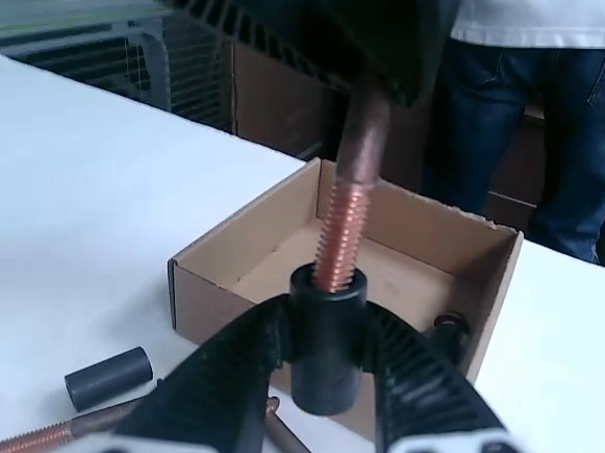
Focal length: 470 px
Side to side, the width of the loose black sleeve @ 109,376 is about 0.018 metres.
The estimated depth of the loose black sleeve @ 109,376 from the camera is 0.225 metres.
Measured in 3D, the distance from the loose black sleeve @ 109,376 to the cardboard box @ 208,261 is 0.082 metres.
